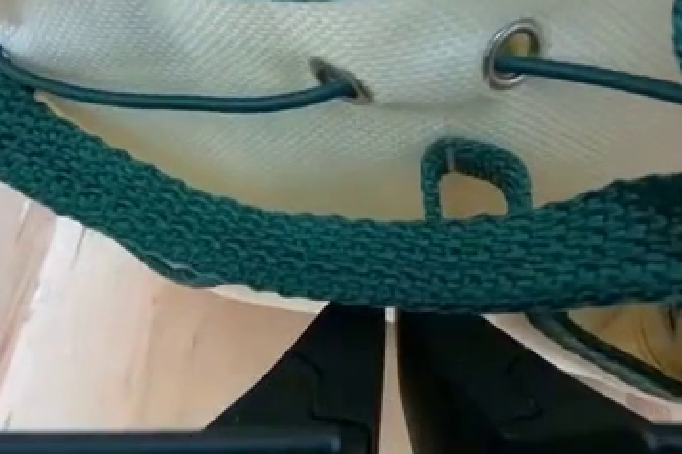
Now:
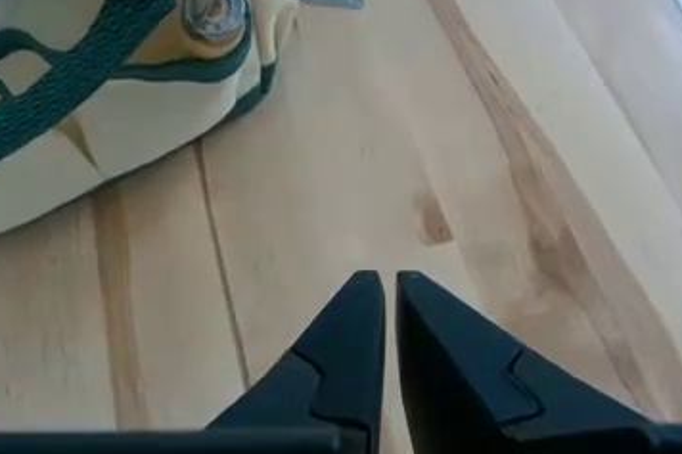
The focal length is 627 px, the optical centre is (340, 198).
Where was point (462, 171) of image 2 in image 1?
out of view
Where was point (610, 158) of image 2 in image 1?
out of view
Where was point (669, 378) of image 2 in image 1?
out of view
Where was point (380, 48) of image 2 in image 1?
out of view
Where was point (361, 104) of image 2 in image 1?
out of view
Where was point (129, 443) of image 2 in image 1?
on the gripper
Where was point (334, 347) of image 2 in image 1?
on the gripper
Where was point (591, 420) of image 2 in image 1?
on the gripper
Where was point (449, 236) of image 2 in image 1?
out of view
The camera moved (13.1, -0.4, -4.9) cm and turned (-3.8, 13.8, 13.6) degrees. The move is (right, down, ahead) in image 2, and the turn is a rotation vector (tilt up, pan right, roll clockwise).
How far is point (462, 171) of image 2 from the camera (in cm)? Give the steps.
Same point in image 1: out of view, so can't triangulate
Depth ≈ 25.0 cm
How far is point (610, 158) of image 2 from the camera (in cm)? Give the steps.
Same point in image 1: out of view, so can't triangulate
Depth ≈ 25.1 cm
